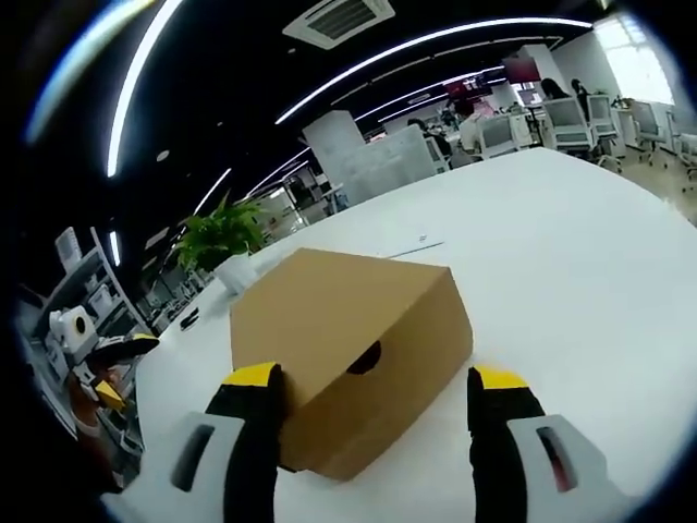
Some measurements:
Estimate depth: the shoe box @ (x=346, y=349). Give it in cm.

11.7 centimeters

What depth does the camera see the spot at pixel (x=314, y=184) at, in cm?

512.8 centimeters

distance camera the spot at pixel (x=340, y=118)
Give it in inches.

180.0 inches

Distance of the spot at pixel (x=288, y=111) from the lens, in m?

3.293 meters

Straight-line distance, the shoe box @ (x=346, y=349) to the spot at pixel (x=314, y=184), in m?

5.528 meters

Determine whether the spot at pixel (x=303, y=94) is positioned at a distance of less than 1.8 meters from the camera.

no

